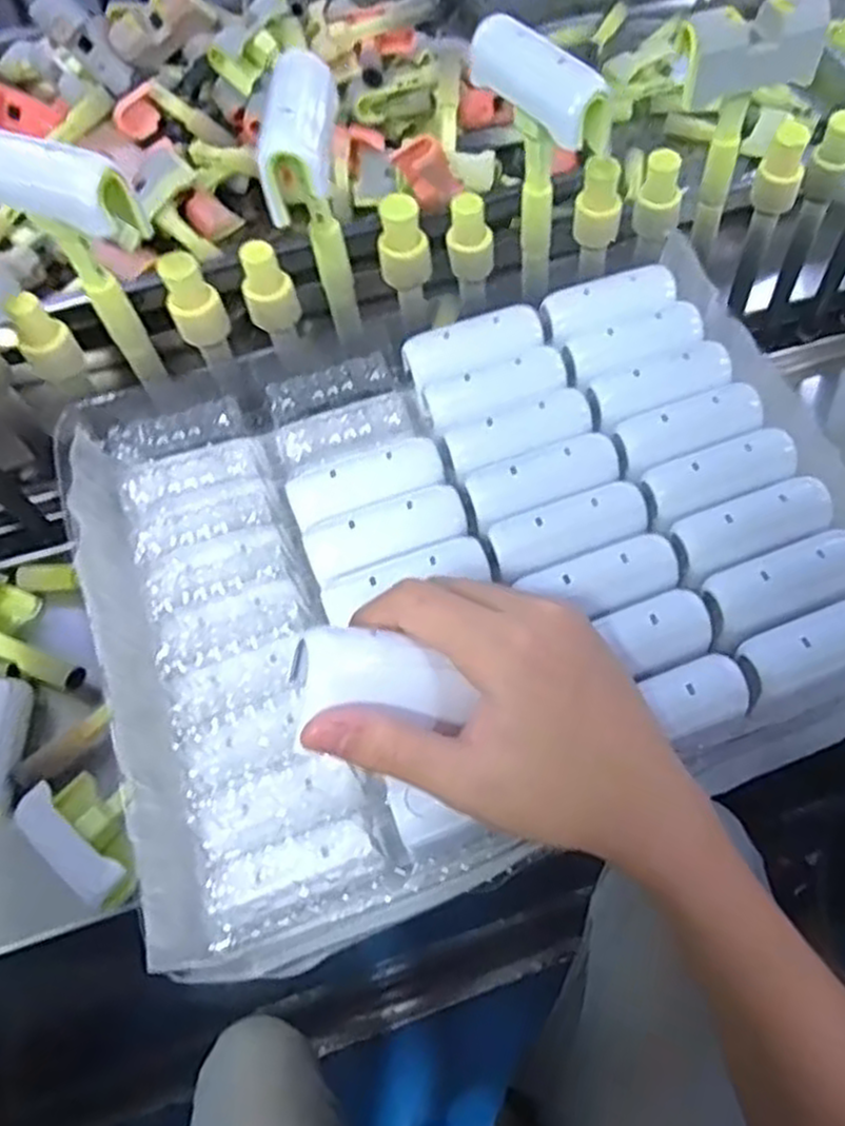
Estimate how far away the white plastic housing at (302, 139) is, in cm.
35.8
